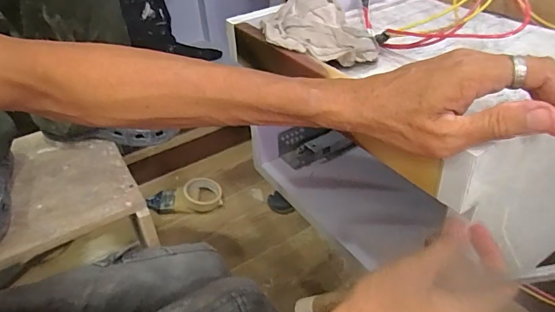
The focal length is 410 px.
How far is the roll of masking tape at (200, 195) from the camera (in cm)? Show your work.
Edges: (182, 195), (223, 195)
Real size ≈ 10.3 cm
Size in pixels = 223 - 182 = 41 px
Depth = focal length · real size / size in pixels = 410 · 10.3 / 41 = 103.0 cm
